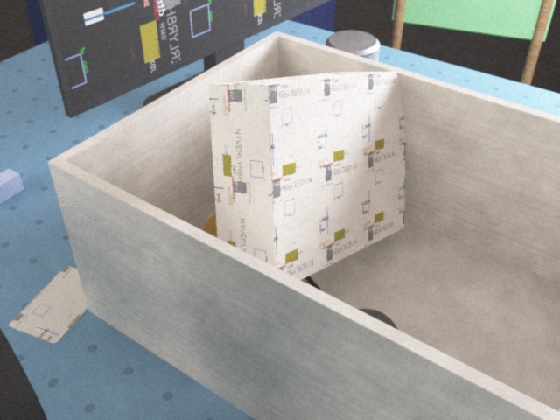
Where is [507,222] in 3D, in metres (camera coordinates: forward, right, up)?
(0.627, 0.221, -0.012)

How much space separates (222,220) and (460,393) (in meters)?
0.24

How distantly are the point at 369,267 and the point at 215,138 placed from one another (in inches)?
8.97

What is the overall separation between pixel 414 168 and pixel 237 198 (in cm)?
23.3

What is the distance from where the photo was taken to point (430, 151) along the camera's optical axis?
2.091 ft

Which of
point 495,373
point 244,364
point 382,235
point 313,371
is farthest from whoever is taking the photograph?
point 382,235

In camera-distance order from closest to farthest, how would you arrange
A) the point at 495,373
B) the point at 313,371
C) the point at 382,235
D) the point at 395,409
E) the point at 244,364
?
1. the point at 395,409
2. the point at 313,371
3. the point at 244,364
4. the point at 495,373
5. the point at 382,235

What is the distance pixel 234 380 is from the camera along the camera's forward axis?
0.50 m

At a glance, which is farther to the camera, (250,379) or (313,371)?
(250,379)

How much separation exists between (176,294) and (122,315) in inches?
4.09

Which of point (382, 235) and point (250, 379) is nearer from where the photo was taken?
point (250, 379)

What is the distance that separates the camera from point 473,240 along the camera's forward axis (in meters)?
0.66

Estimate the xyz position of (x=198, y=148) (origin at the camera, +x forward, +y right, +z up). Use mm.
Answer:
(634, -81, 61)

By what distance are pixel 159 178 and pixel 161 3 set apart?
247mm

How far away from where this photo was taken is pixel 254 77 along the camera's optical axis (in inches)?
26.28

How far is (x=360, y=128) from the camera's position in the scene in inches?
22.55

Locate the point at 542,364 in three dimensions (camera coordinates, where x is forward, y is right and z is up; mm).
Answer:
(553, 225, -133)

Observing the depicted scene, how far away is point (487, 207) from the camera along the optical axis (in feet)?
2.07

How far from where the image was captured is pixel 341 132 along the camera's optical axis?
54.8cm

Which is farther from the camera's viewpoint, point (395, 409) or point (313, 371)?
point (313, 371)

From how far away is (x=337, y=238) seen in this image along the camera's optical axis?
56.4 centimetres

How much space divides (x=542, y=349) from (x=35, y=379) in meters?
0.44

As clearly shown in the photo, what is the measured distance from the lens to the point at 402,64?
999 millimetres
